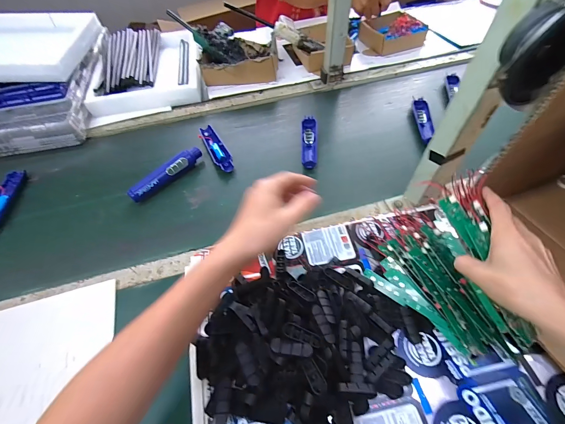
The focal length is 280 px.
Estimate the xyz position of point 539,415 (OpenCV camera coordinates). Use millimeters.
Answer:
(305, 242, 330)

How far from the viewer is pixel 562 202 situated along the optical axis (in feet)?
1.768

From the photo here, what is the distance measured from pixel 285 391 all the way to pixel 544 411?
310mm

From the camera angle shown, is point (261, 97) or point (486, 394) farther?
point (261, 97)

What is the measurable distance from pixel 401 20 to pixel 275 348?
987mm

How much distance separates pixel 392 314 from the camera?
400 millimetres

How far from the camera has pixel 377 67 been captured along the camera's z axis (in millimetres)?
830

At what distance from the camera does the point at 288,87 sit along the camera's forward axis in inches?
31.14

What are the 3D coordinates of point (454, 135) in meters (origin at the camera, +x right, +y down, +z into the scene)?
(0.243, -0.108, 0.394)

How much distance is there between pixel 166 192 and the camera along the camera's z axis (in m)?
0.578

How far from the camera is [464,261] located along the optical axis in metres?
0.337

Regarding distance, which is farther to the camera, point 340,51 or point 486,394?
point 340,51

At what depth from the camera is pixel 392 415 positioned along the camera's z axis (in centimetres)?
34.0

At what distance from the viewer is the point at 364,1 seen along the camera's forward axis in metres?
0.799

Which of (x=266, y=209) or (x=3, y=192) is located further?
(x=3, y=192)

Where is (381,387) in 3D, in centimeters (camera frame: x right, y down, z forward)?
(12.1, 21.5, 34.3)

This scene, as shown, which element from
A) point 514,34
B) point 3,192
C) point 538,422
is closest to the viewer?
point 514,34

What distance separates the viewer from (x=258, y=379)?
323 mm

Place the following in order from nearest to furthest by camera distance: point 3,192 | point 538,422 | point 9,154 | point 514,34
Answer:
point 514,34 → point 538,422 → point 3,192 → point 9,154

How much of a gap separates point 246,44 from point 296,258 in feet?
2.408

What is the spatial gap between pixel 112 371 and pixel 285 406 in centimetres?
20.4

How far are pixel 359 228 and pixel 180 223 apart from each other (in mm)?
344

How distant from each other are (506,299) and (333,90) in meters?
0.683
